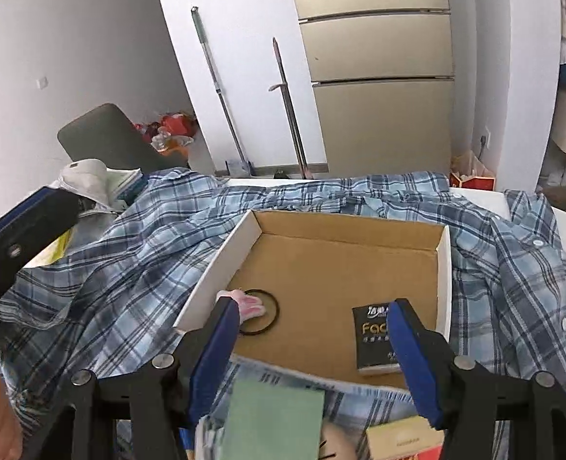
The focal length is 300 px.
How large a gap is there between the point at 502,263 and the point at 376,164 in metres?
0.998

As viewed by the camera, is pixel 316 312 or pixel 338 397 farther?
pixel 316 312

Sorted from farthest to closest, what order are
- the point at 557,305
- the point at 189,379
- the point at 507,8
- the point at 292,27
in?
1. the point at 292,27
2. the point at 507,8
3. the point at 557,305
4. the point at 189,379

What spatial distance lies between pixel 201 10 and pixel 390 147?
1.299 meters

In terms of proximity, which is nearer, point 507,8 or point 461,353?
point 461,353

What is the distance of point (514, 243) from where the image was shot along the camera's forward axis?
0.239m

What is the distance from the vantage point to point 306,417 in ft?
0.629

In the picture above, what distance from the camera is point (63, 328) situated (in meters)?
0.319

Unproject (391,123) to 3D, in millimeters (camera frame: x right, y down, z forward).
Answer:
(403, -402, 1019)

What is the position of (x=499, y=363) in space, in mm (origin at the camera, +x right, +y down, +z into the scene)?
(188, 121, 192)

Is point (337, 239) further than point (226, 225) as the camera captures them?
No

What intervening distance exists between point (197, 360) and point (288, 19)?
1.611m

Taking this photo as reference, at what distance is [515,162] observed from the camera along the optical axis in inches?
39.32

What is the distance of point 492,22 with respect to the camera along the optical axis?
30.82 inches

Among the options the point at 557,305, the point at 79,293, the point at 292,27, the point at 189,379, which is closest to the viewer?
the point at 189,379

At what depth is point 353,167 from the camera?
3.956 feet

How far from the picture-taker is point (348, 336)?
0.865 ft

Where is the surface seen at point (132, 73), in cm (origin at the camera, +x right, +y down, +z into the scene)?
(-163.3, -162.8, 254.2)

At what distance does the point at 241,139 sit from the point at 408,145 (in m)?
1.139

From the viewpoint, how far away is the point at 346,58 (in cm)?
90.6

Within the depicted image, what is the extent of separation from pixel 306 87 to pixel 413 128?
729 millimetres

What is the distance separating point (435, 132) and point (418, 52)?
0.318 metres

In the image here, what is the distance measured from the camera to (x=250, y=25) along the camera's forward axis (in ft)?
4.331
